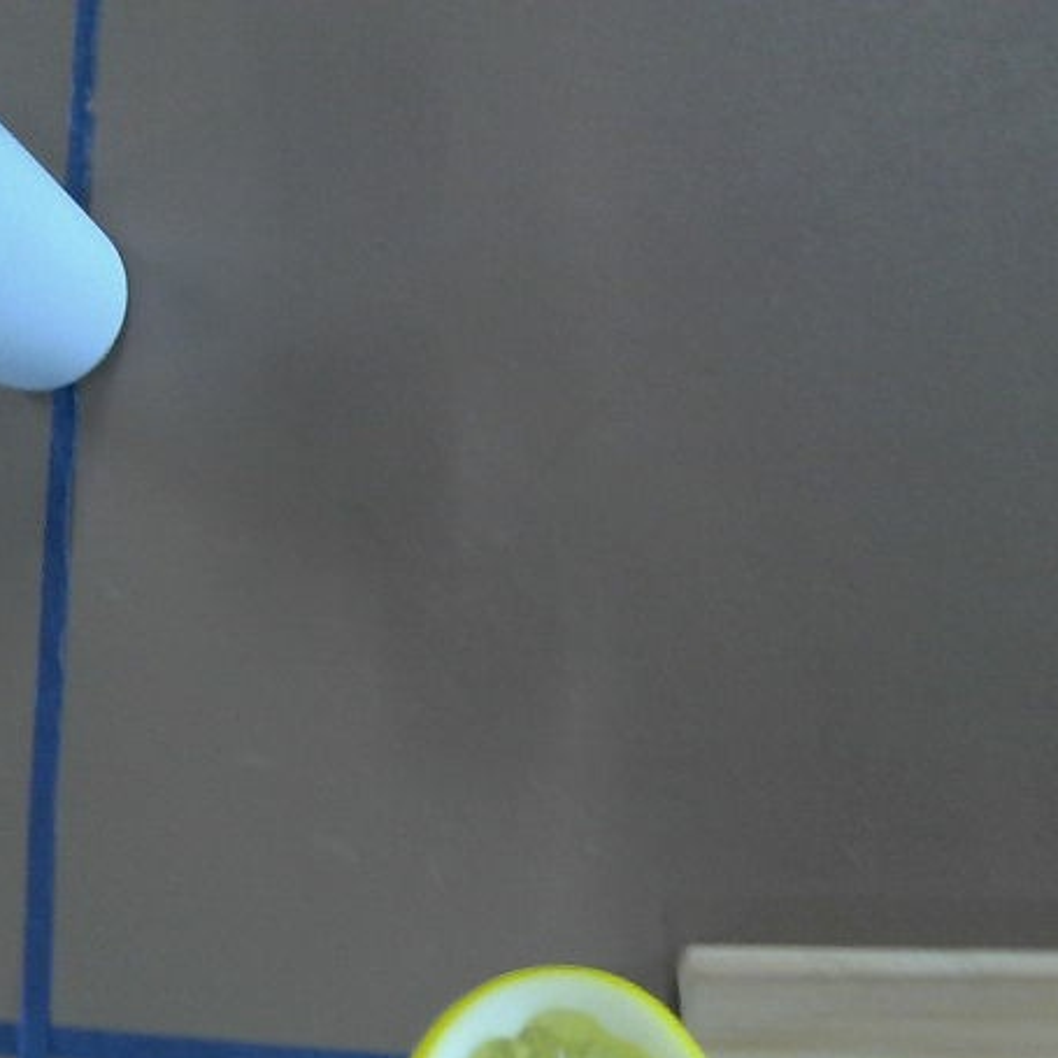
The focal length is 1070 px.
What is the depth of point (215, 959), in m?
0.308
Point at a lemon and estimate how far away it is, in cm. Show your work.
Position in the image: (552, 1040)
Edge pixels: (422, 1040), (694, 1040)
Apparent size = 694 - 422 = 272 px
Actual size ~ 3.8 cm
Distance = focal length * actual size / apparent size = 1070 * 3.8 / 272 = 14.9 cm
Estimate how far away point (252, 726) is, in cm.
31.4
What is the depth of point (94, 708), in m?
0.327
